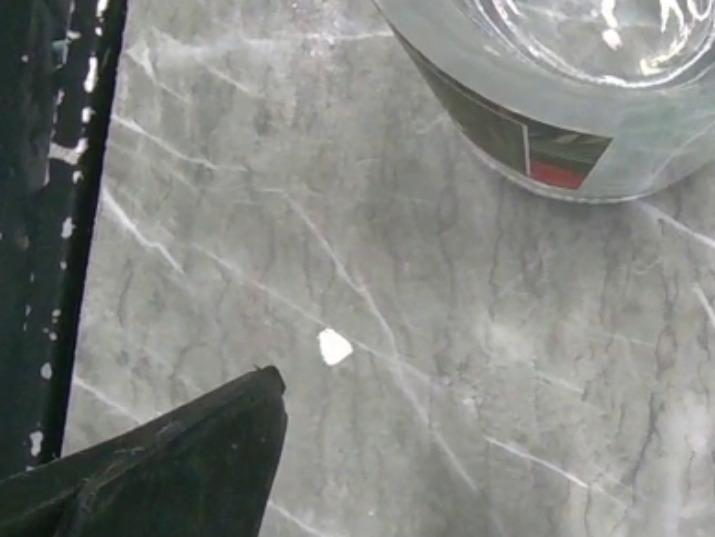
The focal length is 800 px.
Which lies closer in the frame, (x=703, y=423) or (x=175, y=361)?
(x=703, y=423)

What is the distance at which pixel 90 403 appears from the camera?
24.5 cm

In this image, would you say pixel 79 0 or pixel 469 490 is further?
pixel 79 0

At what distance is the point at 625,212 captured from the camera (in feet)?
0.69

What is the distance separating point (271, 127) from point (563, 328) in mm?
98

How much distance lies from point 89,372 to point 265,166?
7.7cm

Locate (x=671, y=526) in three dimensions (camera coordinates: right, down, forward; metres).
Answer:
(0.086, 0.072, 0.207)

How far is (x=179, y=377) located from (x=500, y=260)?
0.316 ft

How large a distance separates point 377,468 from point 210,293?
0.07 m

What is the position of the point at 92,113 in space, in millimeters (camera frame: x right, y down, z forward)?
(-71, -43, 244)

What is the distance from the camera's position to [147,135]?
0.790ft

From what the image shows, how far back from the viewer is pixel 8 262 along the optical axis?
0.25m

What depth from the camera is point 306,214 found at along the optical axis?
0.756ft

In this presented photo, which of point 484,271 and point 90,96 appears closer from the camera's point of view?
point 484,271

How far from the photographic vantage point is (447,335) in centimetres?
22.1

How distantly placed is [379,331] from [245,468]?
0.09 meters

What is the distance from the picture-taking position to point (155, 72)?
0.788ft

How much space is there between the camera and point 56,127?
246mm

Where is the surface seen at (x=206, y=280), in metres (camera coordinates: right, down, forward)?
(-0.040, 0.004, 0.237)

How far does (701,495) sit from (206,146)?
0.553 feet

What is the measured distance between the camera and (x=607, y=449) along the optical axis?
211 millimetres
